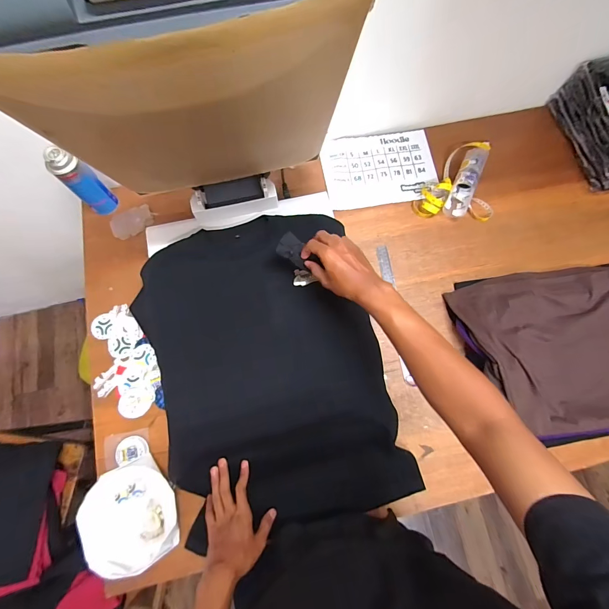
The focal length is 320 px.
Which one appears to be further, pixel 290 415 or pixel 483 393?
pixel 290 415

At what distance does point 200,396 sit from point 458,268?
0.679 metres

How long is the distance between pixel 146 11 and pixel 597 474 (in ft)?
7.141

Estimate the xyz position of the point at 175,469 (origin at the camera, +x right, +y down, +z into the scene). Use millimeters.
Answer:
(-246, 314, 610)

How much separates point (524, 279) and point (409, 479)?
1.686 feet

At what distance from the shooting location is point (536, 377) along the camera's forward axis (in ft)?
2.144

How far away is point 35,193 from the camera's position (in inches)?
62.82

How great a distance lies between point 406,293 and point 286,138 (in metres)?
0.439

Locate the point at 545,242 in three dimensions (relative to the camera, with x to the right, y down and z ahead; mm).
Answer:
(603, -155, 803)

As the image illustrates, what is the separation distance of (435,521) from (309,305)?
120.6cm

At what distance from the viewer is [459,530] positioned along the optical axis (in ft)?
4.469

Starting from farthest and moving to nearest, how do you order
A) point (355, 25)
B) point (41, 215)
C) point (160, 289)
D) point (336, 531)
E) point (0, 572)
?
point (41, 215)
point (0, 572)
point (160, 289)
point (336, 531)
point (355, 25)

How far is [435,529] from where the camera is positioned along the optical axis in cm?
133.0

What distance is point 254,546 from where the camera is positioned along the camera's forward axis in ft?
1.755

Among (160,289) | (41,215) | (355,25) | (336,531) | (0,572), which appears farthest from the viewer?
(41,215)

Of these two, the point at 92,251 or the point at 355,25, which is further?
the point at 92,251

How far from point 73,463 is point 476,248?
1241mm

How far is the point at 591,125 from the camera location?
31.45 inches

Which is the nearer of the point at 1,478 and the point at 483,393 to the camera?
the point at 483,393

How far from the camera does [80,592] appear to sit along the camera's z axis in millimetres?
824

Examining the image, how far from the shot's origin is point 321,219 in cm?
72.7

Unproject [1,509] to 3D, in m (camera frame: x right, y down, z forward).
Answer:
(-0.740, 0.500, 0.782)

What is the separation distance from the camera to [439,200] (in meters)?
0.790
